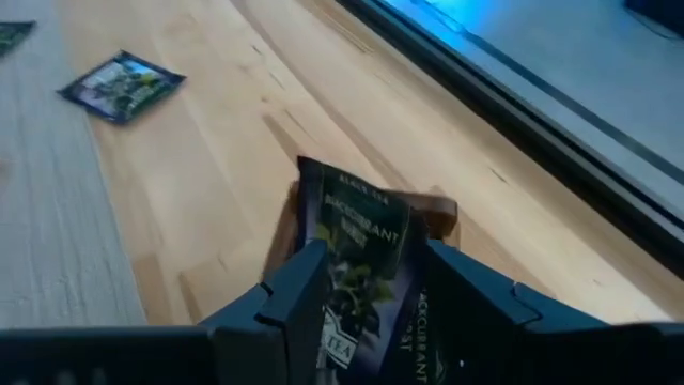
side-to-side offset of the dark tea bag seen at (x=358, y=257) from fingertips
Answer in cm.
0.7 left
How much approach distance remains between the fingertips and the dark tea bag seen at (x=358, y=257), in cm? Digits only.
1.4
